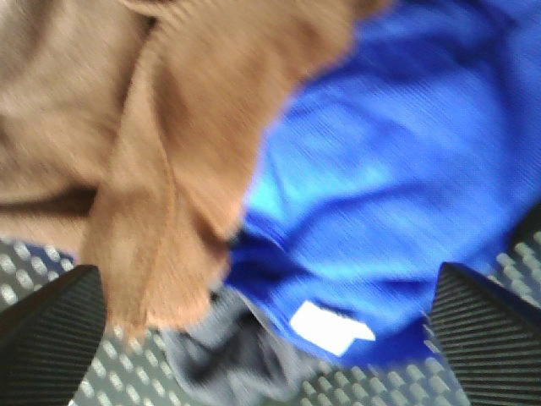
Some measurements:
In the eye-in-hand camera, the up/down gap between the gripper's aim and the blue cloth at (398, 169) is 0.016m up.
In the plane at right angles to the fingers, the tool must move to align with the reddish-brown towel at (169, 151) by 0.034m left and 0.032m up.
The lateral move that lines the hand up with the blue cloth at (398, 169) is 0.055m right.
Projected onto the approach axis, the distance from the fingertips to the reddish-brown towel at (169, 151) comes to 0.038m.
